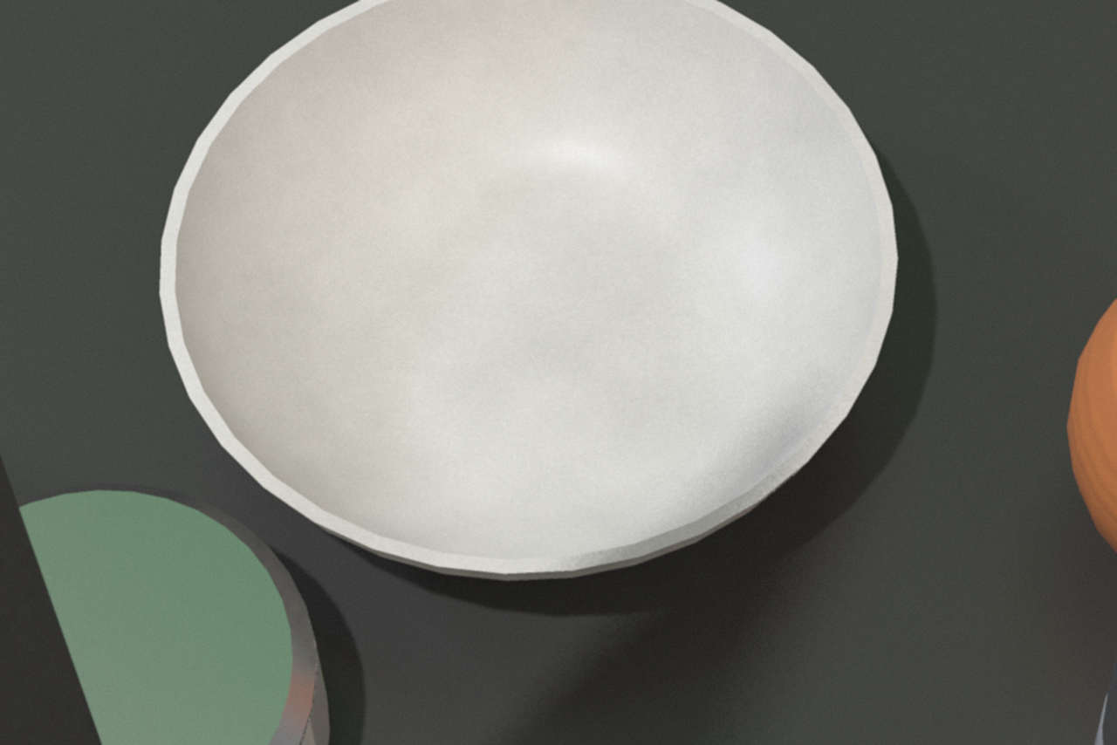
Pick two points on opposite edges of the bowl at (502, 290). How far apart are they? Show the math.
True size ≈ 14.6 cm
Endpoints: (160, 290), (894, 290)
Size in pixels = 894 − 160 = 734 px
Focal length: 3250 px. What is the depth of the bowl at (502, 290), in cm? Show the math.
Depth = focal length × true size / size in pixels = 3250 × 14.6 / 734 = 64.6 cm
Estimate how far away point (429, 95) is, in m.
0.698
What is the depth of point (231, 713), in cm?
60.1
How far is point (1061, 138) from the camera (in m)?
0.707
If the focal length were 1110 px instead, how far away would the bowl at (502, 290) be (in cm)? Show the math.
Depth = focal length × true size / size in pixels = 1110 × 14.6 / 734 = 22.1 cm
